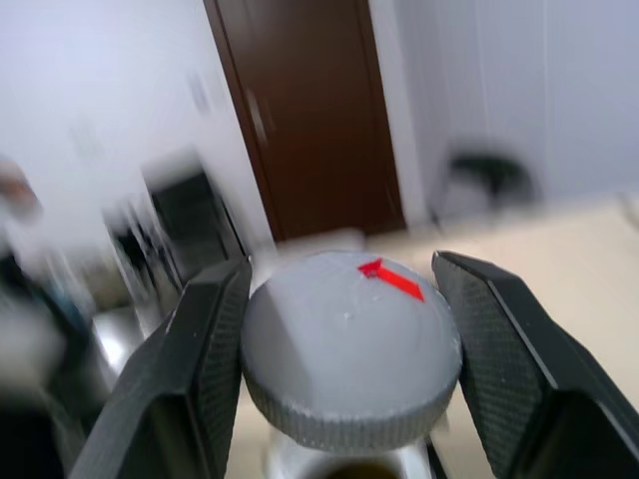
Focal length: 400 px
What's the minimum gripper opening that fits around the ribbed grey lid? -> 4.3cm
